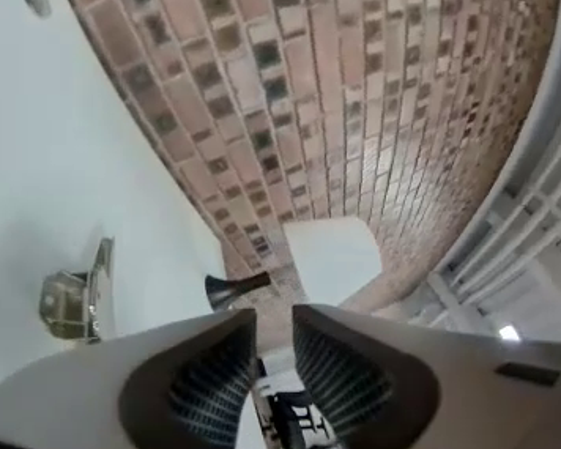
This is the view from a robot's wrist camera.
What distance is the spot at pixel (235, 2) from the camera at (centimetres)? Round it.
28 centimetres

Estimate the camera's range to the spot at pixel (254, 120). Measure in centimetres. Round it.
46 centimetres

closer to camera: the spot at pixel (101, 156) or the spot at pixel (323, 226)?
The spot at pixel (101, 156)

